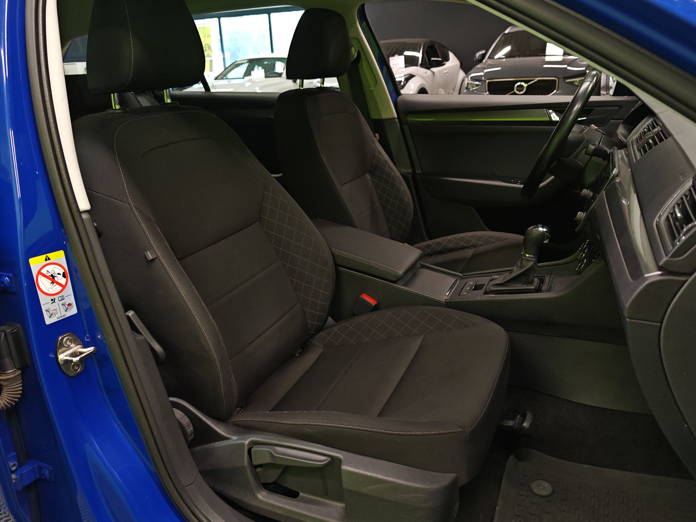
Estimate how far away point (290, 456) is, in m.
0.907
